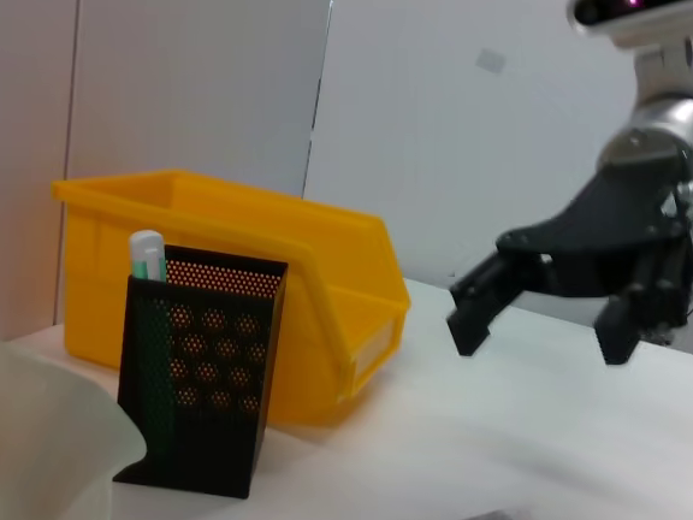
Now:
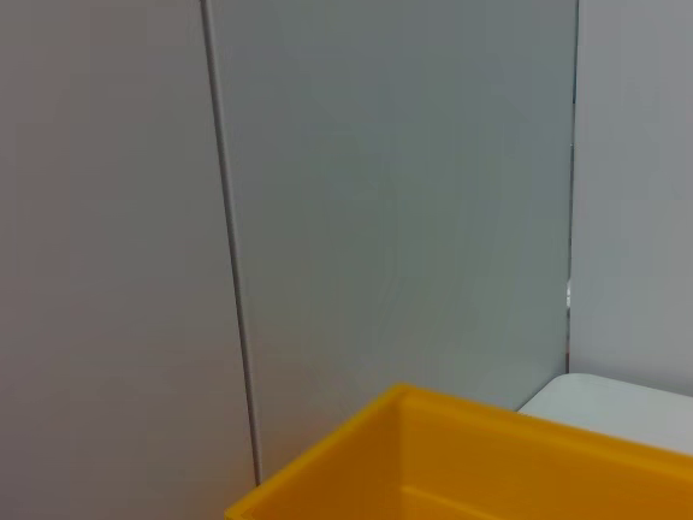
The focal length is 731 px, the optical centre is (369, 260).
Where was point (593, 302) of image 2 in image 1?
[319, 200]
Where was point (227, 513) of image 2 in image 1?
[55, 183]
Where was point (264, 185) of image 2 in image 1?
out of view
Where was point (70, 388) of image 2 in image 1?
out of view
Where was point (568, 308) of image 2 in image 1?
hidden
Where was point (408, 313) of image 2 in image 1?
[185, 139]
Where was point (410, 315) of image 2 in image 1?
[186, 142]
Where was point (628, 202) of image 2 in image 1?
[353, 126]
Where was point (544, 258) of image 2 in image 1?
[288, 154]
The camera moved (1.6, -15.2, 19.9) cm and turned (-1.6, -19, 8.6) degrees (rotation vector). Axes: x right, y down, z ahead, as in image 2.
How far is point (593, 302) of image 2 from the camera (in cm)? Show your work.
Match in image 1: (319, 200)
Lens distortion: small
Without the rotation = (319, 200) rotated by (1.6, 19, -8.6) degrees = (555, 167)
Disparity in y = 167 - 302 = -135 px
Pixels from centre = 167 - 260 = -93 px
Depth = (focal length * move down - pixels from centre * move ahead) / disparity = (731 * (-15.2) - (-93) * 19.9) / (-135) = (-11111.2 - (-1850.7)) / (-135) = -9260.5 / (-135) = 68.6 cm
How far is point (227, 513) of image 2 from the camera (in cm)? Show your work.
Match in image 1: (55, 183)
Lens distortion: small
Without the rotation = (55, 183) rotated by (1.6, 19, -8.6) degrees = (305, 196)
Disparity in y = 196 - 513 = -317 px
Pixels from centre = 196 - 260 = -64 px
Depth = (focal length * move down - pixels from centre * move ahead) / disparity = (731 * (-15.2) - (-64) * 19.9) / (-317) = (-11111.2 - (-1273.6)) / (-317) = -9837.6 / (-317) = 31.0 cm
